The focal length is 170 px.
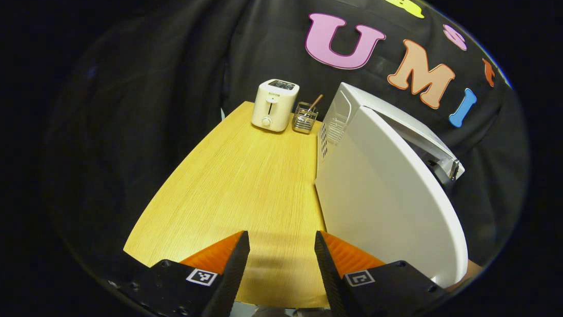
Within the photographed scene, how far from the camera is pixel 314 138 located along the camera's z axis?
62.0cm

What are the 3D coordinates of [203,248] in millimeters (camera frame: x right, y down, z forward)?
(-135, 172, 219)

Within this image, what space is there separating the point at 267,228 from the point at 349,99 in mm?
365

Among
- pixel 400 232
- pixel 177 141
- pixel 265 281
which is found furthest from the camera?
pixel 177 141

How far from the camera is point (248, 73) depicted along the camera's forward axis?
0.653 metres

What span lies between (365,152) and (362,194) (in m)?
0.076

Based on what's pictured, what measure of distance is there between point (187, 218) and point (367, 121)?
372 millimetres

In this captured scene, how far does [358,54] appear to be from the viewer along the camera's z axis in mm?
493

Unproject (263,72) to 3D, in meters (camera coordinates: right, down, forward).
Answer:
(-0.084, -0.441, 0.644)

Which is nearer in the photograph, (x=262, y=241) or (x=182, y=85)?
(x=262, y=241)

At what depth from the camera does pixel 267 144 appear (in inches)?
19.95

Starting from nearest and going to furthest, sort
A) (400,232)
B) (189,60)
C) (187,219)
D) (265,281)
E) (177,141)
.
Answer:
(400,232) → (265,281) → (187,219) → (189,60) → (177,141)

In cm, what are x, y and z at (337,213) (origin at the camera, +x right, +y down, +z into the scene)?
(10.5, 11.6, 27.9)

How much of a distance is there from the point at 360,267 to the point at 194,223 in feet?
0.921

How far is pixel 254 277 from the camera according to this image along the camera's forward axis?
0.203 meters

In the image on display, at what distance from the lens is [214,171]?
14.31 inches

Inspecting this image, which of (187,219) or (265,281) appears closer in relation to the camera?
(265,281)

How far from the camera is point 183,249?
0.663ft

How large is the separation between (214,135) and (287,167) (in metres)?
0.251

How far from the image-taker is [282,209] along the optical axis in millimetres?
336

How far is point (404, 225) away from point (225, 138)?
0.483 m

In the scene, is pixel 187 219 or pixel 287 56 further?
pixel 287 56

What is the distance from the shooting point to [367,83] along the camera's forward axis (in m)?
0.575
